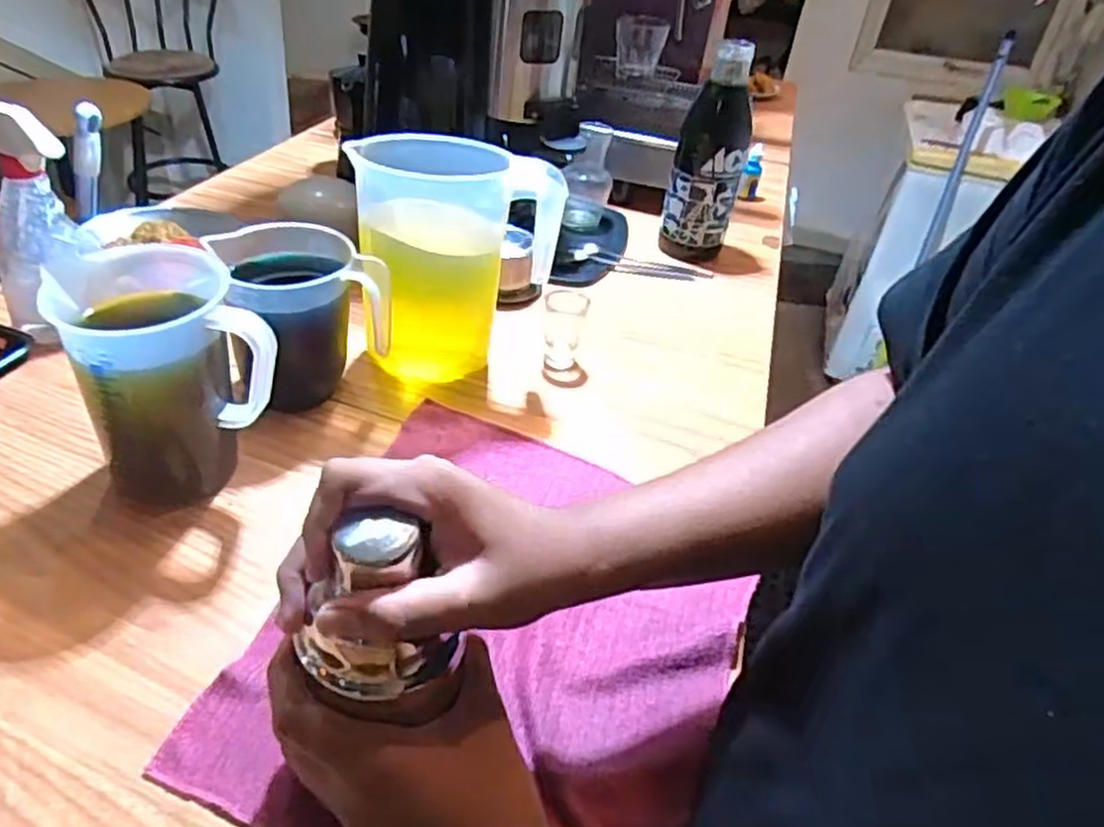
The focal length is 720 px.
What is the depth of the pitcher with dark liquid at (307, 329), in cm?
63.9
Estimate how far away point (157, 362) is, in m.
0.469
